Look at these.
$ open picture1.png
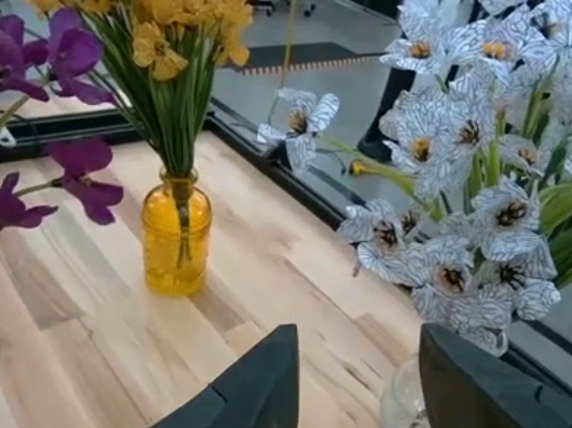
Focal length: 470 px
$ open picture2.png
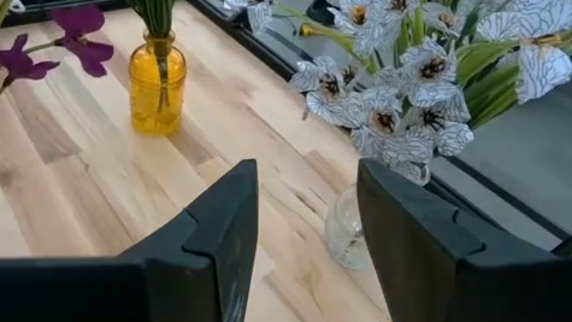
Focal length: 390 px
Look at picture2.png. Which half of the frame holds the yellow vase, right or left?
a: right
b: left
b: left

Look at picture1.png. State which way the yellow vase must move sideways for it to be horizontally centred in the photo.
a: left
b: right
b: right

